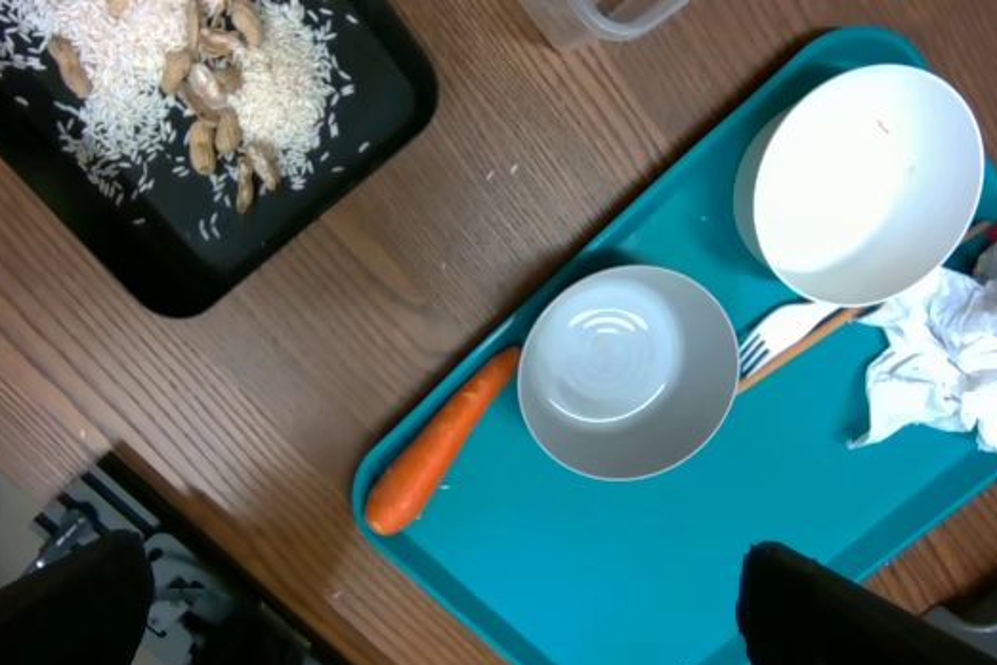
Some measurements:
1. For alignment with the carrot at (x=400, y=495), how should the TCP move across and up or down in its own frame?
1.1 inches to the left, then 6.5 inches down
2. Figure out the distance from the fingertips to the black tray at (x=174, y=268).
11.8 inches
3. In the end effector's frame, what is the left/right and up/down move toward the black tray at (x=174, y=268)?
6.0 inches to the left, then 1.6 inches down
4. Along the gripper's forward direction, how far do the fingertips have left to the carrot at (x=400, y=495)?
8.4 inches
